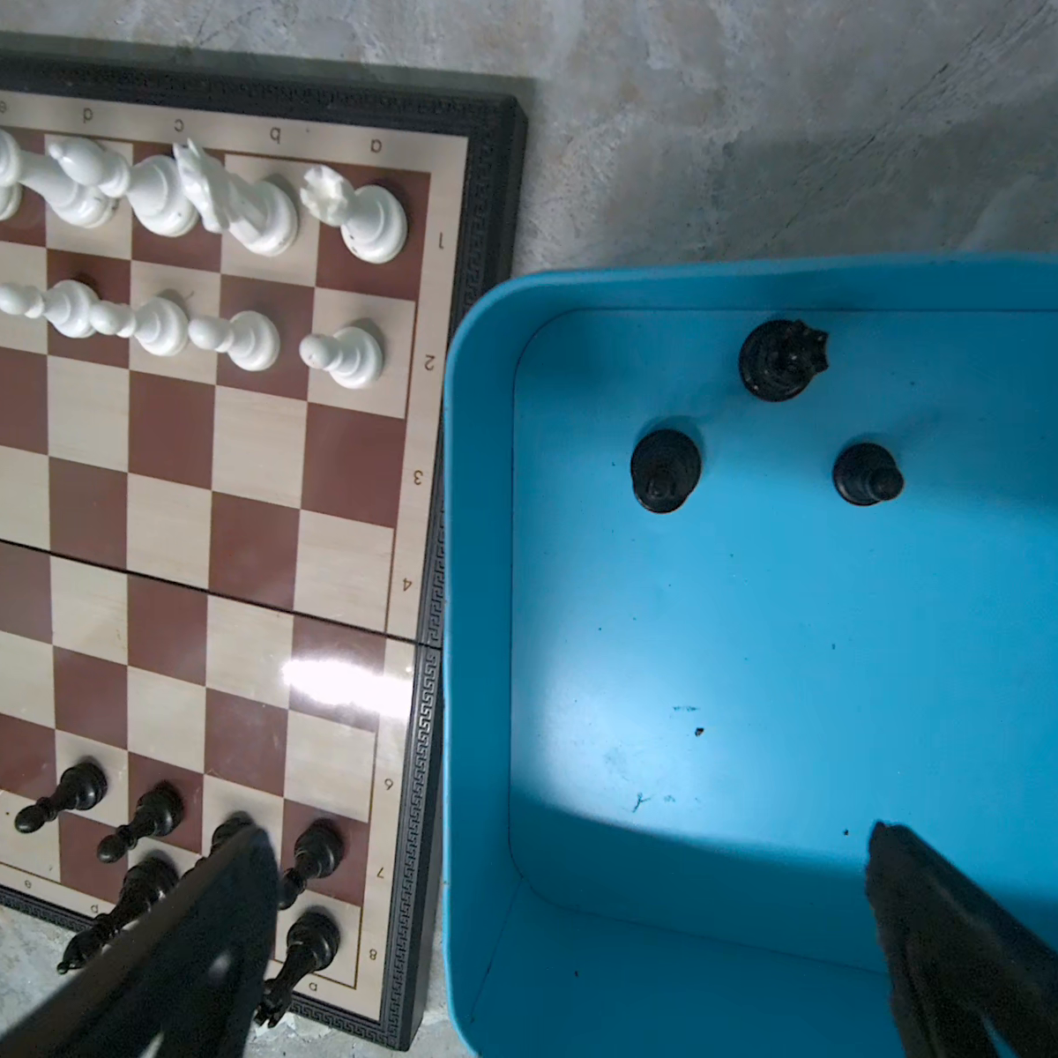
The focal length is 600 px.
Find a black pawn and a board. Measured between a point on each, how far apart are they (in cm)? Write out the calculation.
Black pawn: at (160, 809), depth: about 20.5 cm
Board: at (89, 541), depth: about 19.9 cm
Difference in the image plane: about 8.9 cm
Depth difference = 20.5 - 19.9 = 0.6 cm
Straight-line distance = sqrt(difference in the image plane^2 + depth difference^2) = sqrt(8.9^2 + 0.6^2) = 8.9 cm
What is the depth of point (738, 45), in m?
0.15
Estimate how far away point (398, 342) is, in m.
0.17
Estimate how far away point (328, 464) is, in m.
0.18
